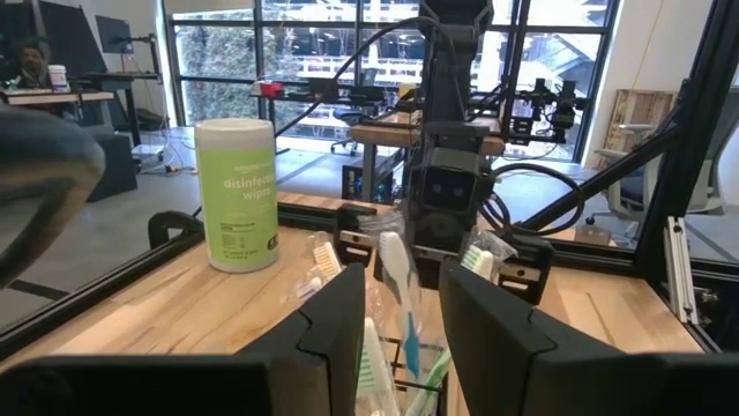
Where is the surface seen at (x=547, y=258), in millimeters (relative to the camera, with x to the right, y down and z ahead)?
(140, 37, 296)

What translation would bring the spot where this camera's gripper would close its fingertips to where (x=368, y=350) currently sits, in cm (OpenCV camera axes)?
(-1.2, 6.9, 12.7)

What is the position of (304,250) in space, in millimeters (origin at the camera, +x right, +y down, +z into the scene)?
(-115, 66, 639)

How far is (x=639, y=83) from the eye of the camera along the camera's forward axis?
3615 millimetres

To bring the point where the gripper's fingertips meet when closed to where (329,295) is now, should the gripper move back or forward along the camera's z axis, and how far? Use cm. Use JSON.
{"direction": "back", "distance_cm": 2.8}

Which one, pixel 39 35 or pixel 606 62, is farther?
pixel 606 62

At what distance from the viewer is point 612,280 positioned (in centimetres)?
58.5

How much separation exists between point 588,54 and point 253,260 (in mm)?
4291

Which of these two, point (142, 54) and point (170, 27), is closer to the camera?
point (142, 54)

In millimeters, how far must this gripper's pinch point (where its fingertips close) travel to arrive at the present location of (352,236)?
219

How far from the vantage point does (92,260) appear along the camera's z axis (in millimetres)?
2278

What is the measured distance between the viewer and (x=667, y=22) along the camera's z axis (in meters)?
3.43

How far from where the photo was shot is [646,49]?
3532 millimetres

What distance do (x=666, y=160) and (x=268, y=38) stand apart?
15.883ft

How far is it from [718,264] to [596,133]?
381.9 centimetres

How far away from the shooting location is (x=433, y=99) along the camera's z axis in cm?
42.2

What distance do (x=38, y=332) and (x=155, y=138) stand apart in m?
4.85

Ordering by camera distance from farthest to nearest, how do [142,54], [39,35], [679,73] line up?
[142,54] > [679,73] > [39,35]

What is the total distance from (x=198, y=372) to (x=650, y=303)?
0.65 metres

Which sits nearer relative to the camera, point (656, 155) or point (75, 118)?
point (656, 155)

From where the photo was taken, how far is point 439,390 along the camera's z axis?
0.24 m

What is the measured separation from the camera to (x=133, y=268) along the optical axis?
52.5 cm

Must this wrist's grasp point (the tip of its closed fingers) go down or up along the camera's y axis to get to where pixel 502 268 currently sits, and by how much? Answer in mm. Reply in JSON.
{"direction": "down", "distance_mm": 28}

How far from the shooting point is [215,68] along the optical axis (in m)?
4.82

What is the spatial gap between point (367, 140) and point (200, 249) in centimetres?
146.4

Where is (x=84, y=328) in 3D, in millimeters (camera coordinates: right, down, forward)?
(-329, 134, 424)

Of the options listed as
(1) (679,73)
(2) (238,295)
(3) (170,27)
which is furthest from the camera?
(3) (170,27)
